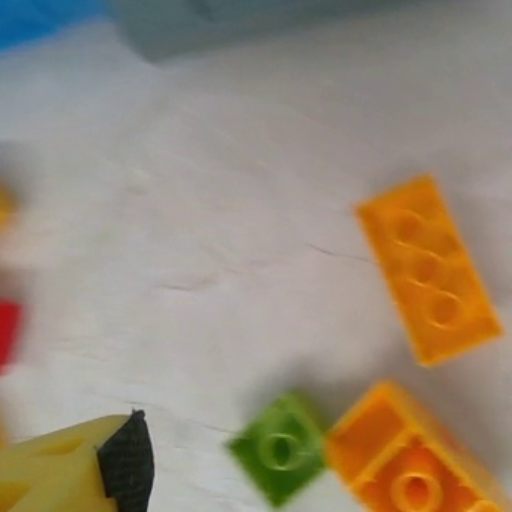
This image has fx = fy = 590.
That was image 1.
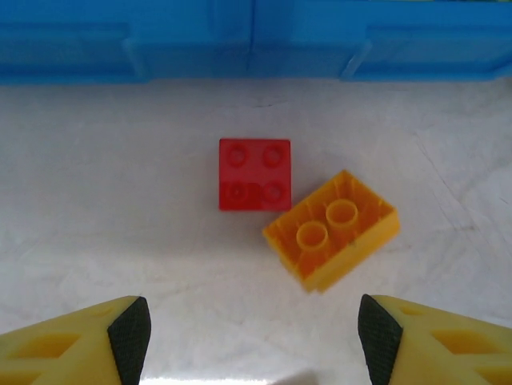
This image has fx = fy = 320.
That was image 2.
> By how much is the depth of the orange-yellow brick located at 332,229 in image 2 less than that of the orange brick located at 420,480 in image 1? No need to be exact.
6 cm
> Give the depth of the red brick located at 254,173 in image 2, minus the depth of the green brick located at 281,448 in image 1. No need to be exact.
-8 cm
